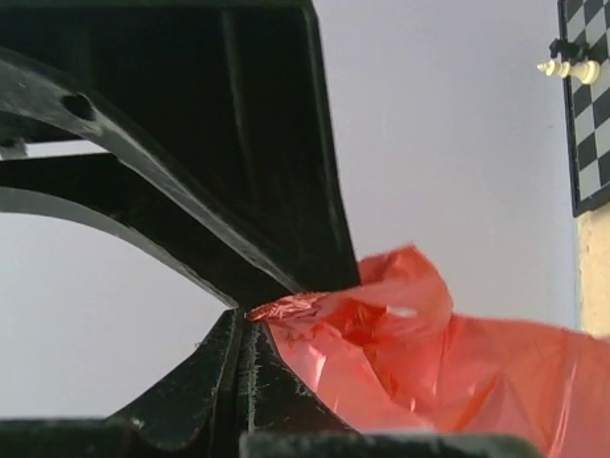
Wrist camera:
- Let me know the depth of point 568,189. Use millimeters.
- Estimated at 678 mm.
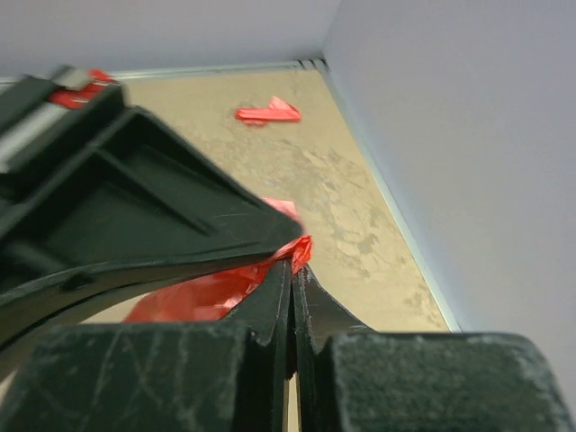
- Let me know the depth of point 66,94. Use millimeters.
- Estimated at 113 mm.
